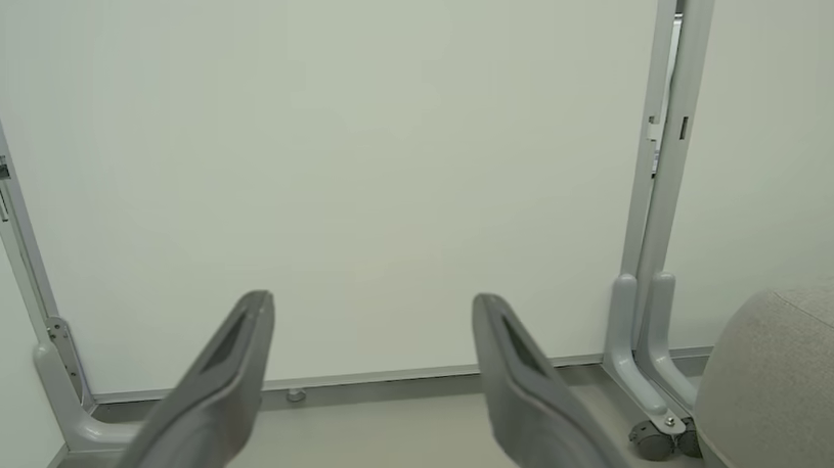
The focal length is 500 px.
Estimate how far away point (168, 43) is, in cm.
67.0
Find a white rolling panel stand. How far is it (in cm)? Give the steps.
Position in the image: (350, 96)
Endpoints: (9, 165), (634, 165)
Size in the image = 634 - 9 = 625 px
Physical size ≈ 94.2 cm
Distance from the camera = focal length * physical size / size in the image = 500 * 94.2 / 625 = 75.4 cm
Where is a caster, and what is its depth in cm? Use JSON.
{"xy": [650, 441], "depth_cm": 76.1}
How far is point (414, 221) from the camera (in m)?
0.791
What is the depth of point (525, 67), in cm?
71.3
